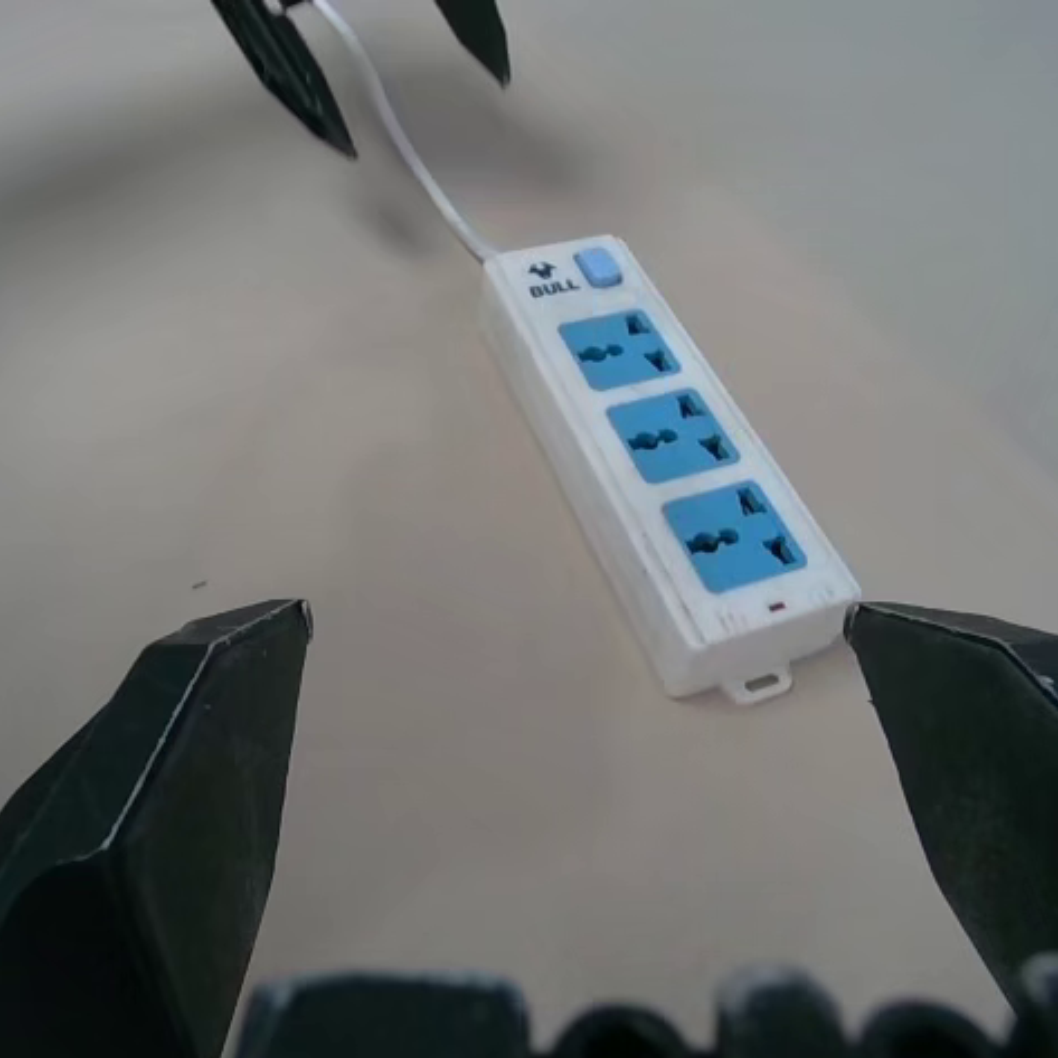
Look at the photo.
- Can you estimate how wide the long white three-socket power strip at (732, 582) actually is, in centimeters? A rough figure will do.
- 6 cm
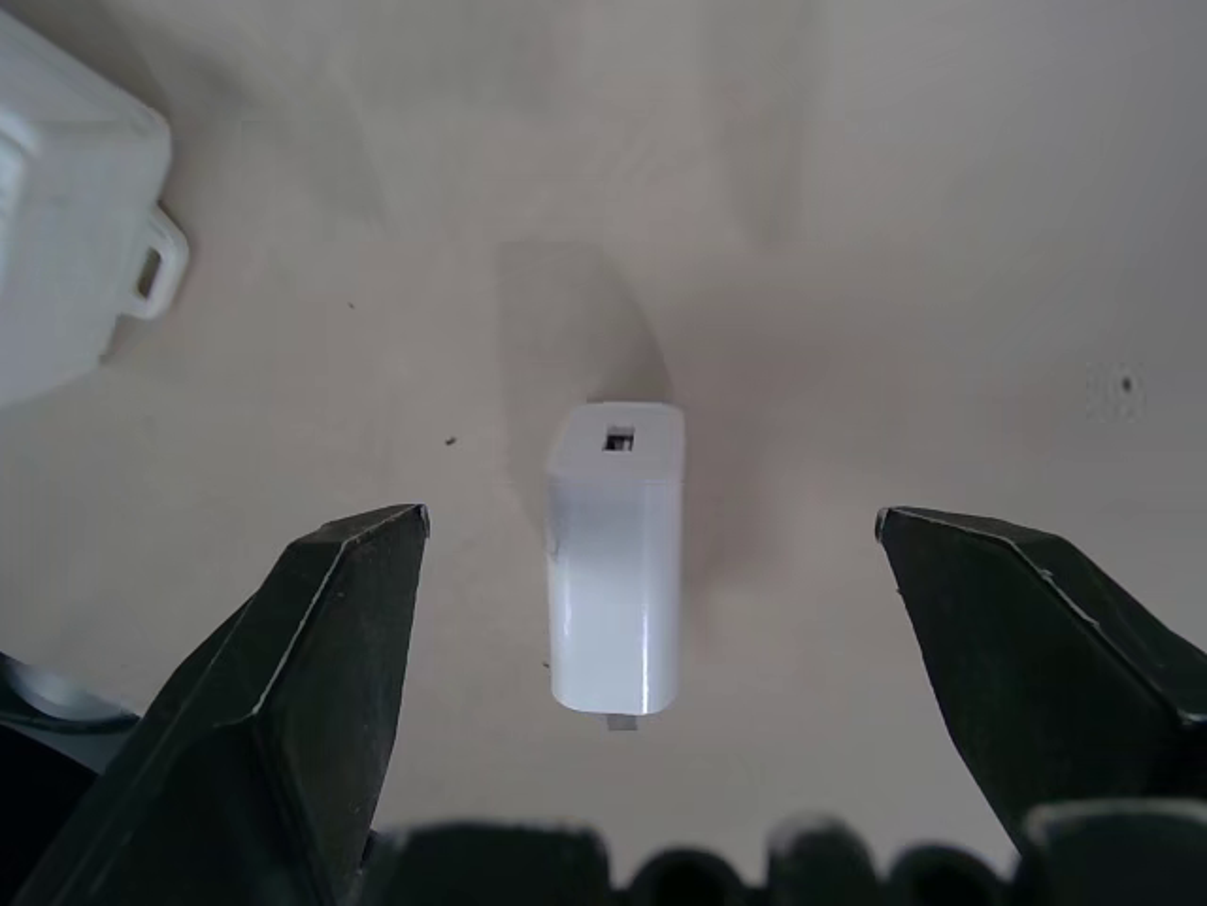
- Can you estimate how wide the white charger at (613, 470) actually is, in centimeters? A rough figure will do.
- 2 cm
